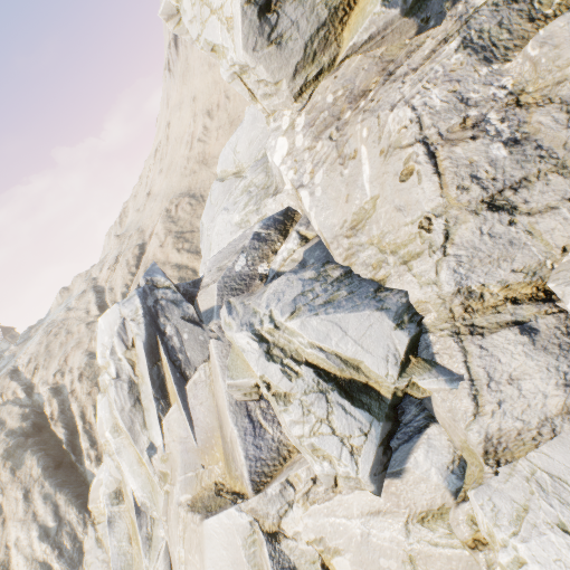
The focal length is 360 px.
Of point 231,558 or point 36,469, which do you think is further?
point 36,469

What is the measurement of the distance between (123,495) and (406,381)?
14323mm

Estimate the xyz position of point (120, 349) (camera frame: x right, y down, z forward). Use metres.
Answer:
(-6.99, 2.71, 14.92)

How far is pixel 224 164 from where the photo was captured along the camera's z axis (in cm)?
2220

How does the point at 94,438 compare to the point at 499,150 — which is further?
the point at 94,438

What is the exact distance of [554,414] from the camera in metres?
7.17

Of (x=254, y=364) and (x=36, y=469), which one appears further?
(x=36, y=469)

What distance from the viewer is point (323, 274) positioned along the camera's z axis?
34.8 ft

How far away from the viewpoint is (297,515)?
9732 millimetres

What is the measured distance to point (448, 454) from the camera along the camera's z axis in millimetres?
8280

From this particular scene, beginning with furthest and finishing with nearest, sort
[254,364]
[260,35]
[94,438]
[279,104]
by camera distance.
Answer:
1. [94,438]
2. [279,104]
3. [260,35]
4. [254,364]

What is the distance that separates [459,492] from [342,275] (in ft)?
18.9

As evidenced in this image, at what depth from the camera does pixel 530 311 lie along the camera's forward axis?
7720mm

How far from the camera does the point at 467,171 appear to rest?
28.0 ft

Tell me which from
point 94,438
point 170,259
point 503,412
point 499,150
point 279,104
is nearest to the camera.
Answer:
point 503,412

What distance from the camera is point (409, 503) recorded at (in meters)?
8.47

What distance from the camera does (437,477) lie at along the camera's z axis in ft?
27.2

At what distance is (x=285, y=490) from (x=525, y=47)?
1244cm

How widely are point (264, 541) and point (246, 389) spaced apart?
4.12 m

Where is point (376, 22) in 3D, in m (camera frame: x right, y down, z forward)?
(2.46, -7.13, 9.77)

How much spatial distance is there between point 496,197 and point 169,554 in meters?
15.5

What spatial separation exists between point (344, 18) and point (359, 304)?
8.89 metres

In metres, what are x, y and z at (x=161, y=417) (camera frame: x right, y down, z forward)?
(-4.67, 4.98, 13.34)
